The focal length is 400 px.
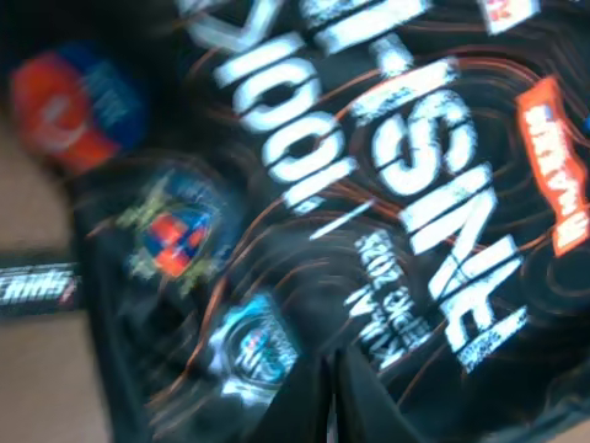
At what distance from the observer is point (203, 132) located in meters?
0.164

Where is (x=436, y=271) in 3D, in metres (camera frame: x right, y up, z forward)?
(0.074, -0.026, 0.201)

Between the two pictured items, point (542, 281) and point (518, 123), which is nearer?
point (518, 123)

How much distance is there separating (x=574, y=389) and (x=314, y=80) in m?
0.243

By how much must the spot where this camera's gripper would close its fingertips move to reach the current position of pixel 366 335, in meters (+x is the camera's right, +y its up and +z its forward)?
(0.028, -0.023, 0.103)

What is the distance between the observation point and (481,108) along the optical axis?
0.190m

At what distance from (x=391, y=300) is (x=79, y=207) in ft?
0.472

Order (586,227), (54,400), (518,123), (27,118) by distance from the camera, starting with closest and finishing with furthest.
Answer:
(27,118)
(54,400)
(518,123)
(586,227)

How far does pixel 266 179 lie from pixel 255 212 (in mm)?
15

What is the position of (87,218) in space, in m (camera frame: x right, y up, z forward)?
(-0.080, 0.001, 0.162)

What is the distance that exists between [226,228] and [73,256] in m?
0.060

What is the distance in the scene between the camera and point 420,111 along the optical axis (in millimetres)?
183

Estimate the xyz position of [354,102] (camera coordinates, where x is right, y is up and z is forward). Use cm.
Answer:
(2.7, 5.2, 17.5)

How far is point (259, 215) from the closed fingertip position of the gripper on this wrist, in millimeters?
92

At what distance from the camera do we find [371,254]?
7.51 inches

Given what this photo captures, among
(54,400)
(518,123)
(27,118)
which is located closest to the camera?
(27,118)

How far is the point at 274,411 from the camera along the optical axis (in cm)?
6.3

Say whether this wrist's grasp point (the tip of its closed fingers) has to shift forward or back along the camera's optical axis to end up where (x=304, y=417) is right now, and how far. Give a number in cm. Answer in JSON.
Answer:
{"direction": "back", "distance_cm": 3.4}

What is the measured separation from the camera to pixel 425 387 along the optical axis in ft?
0.699

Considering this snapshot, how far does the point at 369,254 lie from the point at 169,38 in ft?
0.406

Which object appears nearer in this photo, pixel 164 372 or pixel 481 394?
pixel 164 372

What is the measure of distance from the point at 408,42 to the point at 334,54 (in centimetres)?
3.6

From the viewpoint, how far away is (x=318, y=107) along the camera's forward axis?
0.564 ft

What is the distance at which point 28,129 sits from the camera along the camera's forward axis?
15.2cm

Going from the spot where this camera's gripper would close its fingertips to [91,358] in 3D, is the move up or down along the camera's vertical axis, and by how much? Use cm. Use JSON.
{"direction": "down", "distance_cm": 2.3}

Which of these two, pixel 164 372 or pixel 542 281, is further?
pixel 542 281

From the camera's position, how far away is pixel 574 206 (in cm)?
21.4
